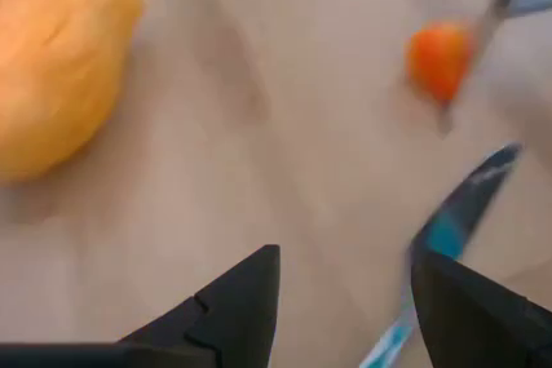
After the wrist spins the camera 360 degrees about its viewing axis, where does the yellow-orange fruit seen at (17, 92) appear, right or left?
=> left
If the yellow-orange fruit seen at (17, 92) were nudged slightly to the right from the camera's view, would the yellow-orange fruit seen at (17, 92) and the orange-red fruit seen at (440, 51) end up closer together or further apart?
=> closer together
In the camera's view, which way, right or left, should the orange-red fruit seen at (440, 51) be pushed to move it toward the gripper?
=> left
